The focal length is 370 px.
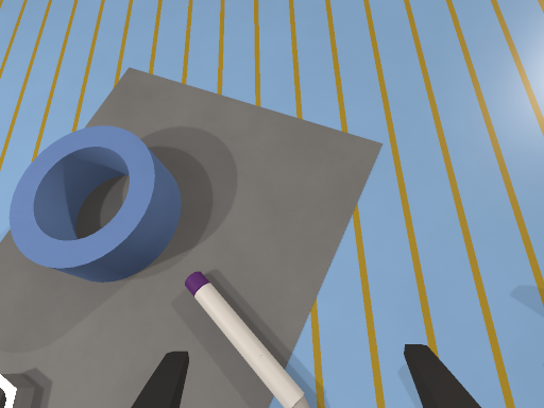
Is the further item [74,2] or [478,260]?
[74,2]

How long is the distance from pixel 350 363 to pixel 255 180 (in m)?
0.15

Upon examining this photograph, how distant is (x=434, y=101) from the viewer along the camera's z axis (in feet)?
1.00

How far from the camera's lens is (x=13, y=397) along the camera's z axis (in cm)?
24.9

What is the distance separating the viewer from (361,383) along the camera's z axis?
0.23 meters

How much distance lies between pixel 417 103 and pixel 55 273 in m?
0.33

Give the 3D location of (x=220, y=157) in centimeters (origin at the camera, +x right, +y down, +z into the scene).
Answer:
(-4.5, -4.0, 31.8)

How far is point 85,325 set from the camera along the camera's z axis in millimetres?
279

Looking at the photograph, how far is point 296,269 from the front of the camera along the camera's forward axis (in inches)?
10.55

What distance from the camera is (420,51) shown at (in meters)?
0.33

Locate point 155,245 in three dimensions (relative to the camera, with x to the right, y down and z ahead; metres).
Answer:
(-0.089, 0.032, 0.280)

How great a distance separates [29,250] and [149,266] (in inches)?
3.22

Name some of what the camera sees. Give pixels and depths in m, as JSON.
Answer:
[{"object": "nut", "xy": [16, 391], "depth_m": 0.251}, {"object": "marker", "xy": [247, 342], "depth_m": 0.240}]

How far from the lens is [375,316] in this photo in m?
0.25

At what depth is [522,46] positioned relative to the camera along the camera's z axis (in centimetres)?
31.1

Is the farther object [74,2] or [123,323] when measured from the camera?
[74,2]

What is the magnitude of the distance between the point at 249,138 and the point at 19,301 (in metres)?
0.23

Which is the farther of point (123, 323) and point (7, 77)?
point (7, 77)
